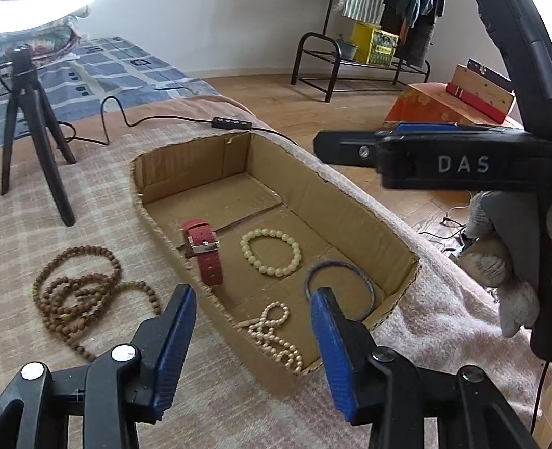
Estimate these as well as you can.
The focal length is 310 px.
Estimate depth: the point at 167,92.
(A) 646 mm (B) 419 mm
A
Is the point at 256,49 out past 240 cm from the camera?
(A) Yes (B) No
B
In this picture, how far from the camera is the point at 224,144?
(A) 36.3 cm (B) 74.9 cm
A
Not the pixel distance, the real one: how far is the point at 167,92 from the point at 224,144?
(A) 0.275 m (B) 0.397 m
B
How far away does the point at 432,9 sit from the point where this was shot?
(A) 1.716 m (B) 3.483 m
A
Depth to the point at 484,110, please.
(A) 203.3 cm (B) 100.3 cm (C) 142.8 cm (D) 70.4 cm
C
